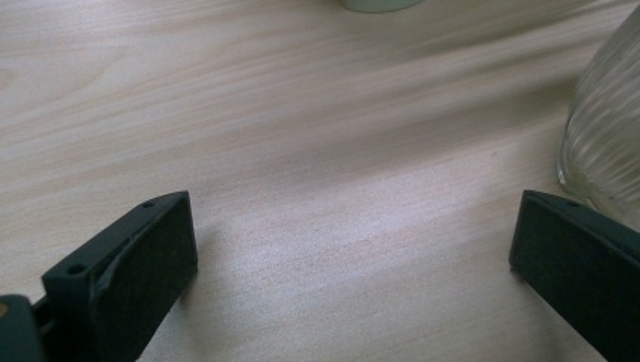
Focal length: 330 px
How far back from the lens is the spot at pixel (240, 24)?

14.5 centimetres

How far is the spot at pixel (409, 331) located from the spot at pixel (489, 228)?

4.1 centimetres

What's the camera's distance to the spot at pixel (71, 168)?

11.2 centimetres

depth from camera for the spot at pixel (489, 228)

10.3 centimetres

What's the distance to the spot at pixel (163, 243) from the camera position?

7.2 centimetres

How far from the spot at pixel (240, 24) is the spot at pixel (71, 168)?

8.8 centimetres

